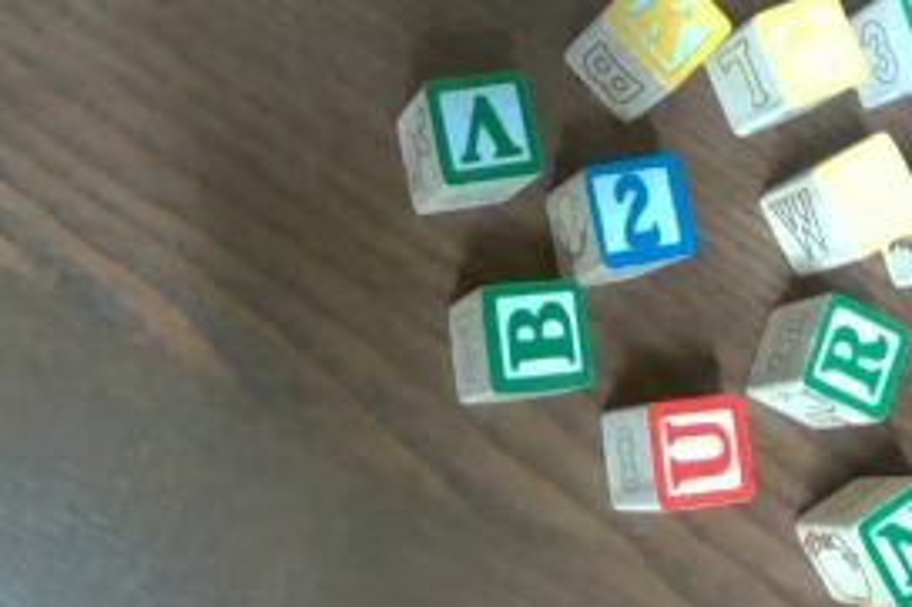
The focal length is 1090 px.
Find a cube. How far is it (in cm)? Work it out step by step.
Position in the image: (467, 125)
Edge pixels: (405, 152), (537, 131)
Span in the image = √((537 − 405)² + (152 − 131)²) = 134 px
True span ≈ 3.8 cm
Distance = focal length × true span / span in the image = 1090 × 3.8 / 134 = 30.9 cm
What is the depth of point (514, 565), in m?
0.324
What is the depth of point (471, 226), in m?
0.328
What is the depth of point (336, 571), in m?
0.314
